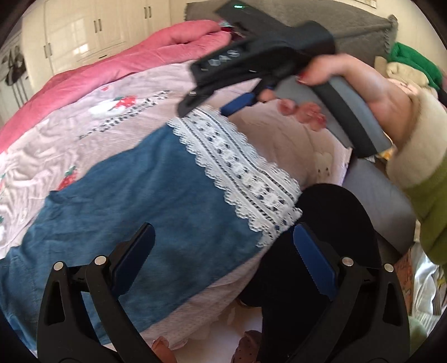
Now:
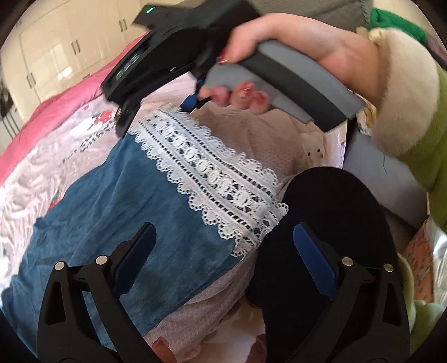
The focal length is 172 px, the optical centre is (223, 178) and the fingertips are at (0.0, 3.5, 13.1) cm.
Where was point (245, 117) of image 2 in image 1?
[271, 131]
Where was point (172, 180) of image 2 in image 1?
[210, 175]
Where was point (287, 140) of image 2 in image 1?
[304, 157]
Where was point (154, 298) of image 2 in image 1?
[185, 279]
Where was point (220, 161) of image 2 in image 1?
[253, 166]
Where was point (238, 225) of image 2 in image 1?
[266, 221]
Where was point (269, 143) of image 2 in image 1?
[290, 157]
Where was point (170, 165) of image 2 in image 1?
[209, 162]
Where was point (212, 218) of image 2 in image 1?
[244, 213]
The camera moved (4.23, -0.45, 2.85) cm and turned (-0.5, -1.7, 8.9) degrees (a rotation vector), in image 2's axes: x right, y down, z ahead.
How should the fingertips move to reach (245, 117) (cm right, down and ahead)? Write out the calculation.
Same point in image 1: (271, 131)
Lens distortion: too large to triangulate
Estimated depth ≈ 24.0 cm
Right of the camera ≈ 3.2 cm
Down from the camera ≈ -8.9 cm
Offset = (right, down, depth) − fingertips = (3.2, -8.9, 24.0) − (0.0, 3.5, 13.1) = (3.2, -12.4, 10.9) cm
If I closed now, would that point be between the fingertips? no
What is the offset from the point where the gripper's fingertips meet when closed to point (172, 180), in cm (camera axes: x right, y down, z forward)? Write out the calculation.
Same point in image 1: (210, 175)
Lens distortion: small
With the camera's turn undone = (210, 175) rotated by (0.5, 1.7, -8.9) degrees = (215, 175)
Parallax in x = 215 − 172 = 43 px
Pixels from centre = 215 − 223 = -8 px
Depth = (focal length × move right − pixels from centre × move ahead) ÷ parallax = (172 × 4.23 − (-8) × 2.85) ÷ 43 = (727.56 − (-22.8)) ÷ 43 = 750.36 ÷ 43 = 17.5 cm
Right of the camera = (x − centre x) × depth ÷ focal length = (172 − 223) × 17.5 ÷ 172 = -5.2 cm
Down from the camera = (y − centre y) × depth ÷ focal length = (180 − 178) × 17.5 ÷ 172 = 0.2 cm
Offset = (right, down, depth) − fingertips = (-5.2, 0.2, 17.5) − (0.0, 3.5, 13.1) = (-5.2, -3.3, 4.4) cm
If I closed now, would that point be between the fingertips? no
